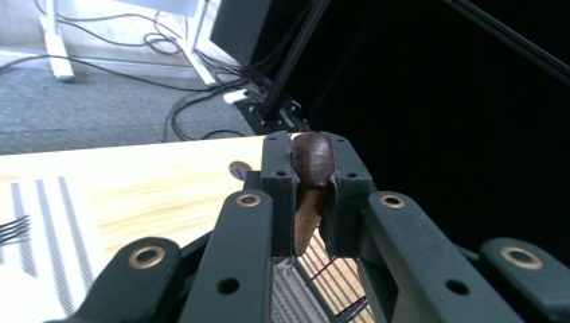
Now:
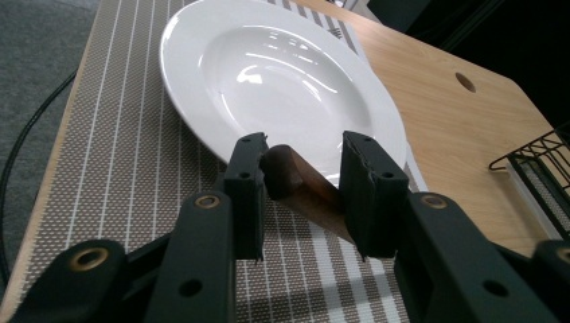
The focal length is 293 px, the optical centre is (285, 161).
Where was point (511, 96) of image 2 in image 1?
hidden
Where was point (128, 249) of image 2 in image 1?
out of view
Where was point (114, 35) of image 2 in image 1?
out of view
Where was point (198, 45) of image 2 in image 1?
out of view
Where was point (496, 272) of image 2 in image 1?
on the gripper
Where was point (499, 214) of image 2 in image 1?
out of view
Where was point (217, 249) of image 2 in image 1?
on the gripper
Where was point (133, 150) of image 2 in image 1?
out of view
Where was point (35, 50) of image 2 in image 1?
out of view
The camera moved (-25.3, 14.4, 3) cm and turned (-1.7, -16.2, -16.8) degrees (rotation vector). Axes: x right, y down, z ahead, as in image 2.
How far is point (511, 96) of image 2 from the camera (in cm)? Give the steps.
In image 1: hidden, so can't triangulate
Depth ≈ 60.3 cm
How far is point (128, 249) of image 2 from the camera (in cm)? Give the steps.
In image 1: out of view, so can't triangulate
Depth ≈ 15.0 cm
